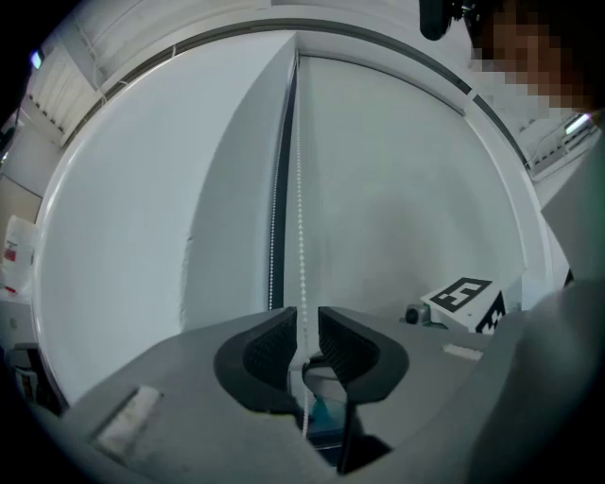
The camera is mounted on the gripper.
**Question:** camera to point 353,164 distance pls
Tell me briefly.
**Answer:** From the lens, point 353,164 is about 28.6 cm away.

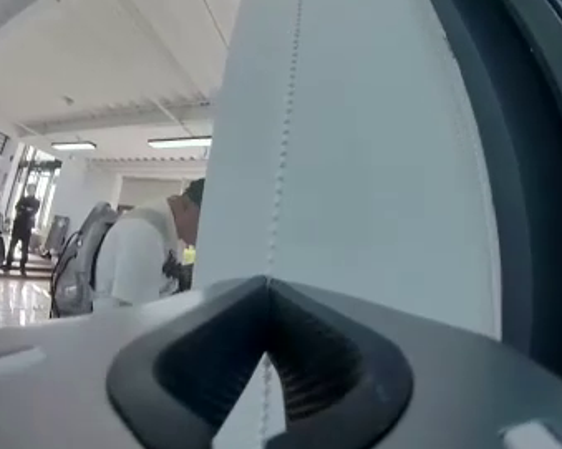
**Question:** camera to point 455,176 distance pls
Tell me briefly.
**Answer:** From the lens, point 455,176 is about 17.1 cm away.

